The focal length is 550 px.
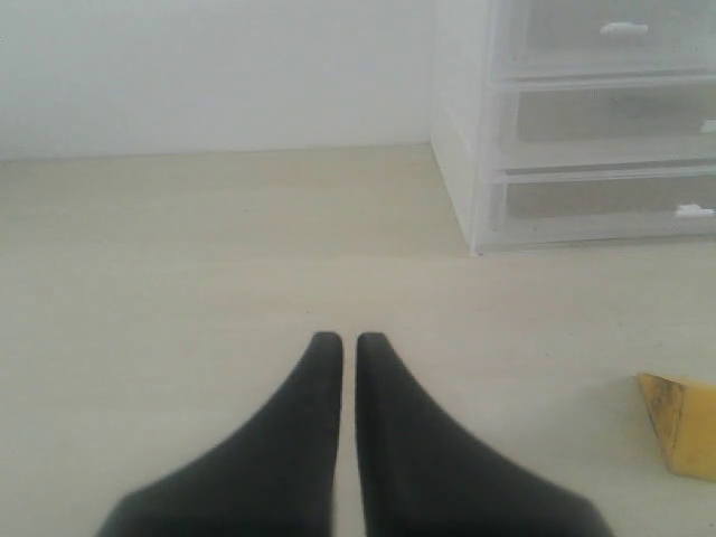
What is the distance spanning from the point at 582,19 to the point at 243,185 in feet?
1.257

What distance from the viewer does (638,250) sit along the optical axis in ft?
1.573

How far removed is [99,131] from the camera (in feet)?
2.229

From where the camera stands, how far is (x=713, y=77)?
0.399m

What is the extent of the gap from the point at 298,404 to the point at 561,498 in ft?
0.130

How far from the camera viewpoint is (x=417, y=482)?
0.061 metres

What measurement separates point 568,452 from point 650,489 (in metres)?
0.043

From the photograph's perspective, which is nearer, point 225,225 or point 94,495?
point 94,495

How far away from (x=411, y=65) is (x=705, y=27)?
31.3 centimetres

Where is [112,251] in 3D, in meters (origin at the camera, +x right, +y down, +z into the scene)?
(-0.230, 0.007, 0.523)

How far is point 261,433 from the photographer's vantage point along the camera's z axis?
0.075 meters

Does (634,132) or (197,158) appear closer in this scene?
(634,132)

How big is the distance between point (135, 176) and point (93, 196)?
2.21 inches

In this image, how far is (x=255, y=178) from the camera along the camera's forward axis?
2.097 feet

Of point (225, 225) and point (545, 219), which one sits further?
point (225, 225)

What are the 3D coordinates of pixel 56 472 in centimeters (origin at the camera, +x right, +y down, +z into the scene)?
(-17.4, 13.3, 32.3)

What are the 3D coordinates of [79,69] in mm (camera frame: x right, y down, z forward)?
(-316, -199, 637)

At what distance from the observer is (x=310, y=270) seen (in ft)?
1.576

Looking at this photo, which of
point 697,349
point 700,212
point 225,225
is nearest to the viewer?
point 697,349

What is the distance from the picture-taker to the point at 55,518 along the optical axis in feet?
0.982

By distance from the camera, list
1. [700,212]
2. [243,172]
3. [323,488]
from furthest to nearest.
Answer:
[243,172]
[700,212]
[323,488]

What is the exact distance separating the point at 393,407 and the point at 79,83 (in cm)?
68.2

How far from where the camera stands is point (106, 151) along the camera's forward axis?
0.695 meters
